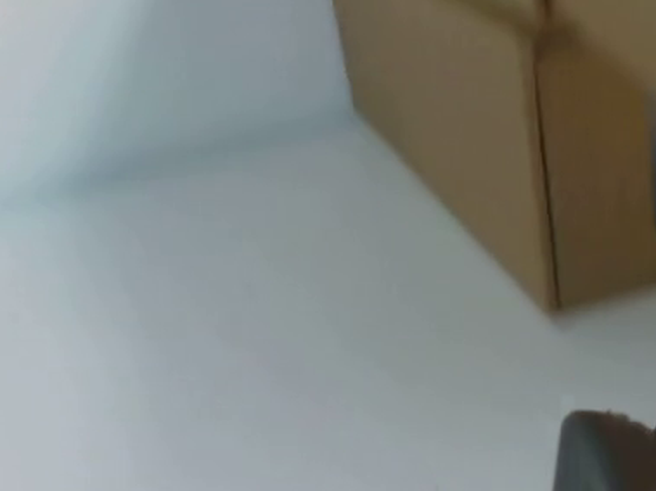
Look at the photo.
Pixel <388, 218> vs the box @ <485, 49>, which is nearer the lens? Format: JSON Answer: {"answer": "box @ <485, 49>"}
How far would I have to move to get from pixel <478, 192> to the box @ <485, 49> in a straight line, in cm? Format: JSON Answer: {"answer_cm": 9.0}
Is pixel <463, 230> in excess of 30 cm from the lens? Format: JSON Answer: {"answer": true}
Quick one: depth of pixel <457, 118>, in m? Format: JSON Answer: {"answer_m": 0.535}
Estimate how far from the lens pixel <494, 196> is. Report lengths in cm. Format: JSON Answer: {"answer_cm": 51.3}
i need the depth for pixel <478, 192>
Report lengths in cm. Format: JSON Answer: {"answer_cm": 53.7}
